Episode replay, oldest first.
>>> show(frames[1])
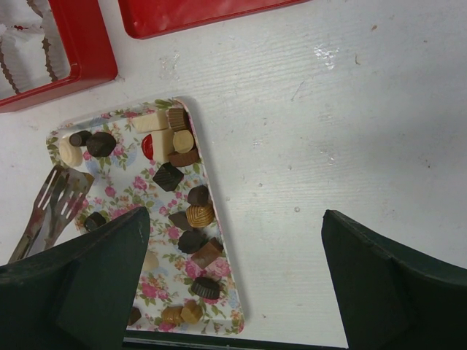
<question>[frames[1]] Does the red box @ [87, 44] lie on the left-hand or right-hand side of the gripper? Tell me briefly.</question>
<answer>Looks like left.</answer>
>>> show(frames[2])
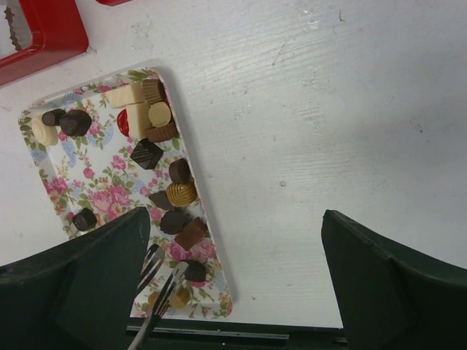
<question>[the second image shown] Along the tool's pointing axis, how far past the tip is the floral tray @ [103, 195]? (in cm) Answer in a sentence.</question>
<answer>That'd be 14.9 centimeters.</answer>
